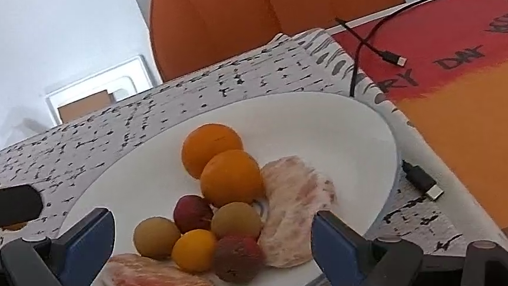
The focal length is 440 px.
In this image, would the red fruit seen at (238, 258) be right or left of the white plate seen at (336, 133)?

left

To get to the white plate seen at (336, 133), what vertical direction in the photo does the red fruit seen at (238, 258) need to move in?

up

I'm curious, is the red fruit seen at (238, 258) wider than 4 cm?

No

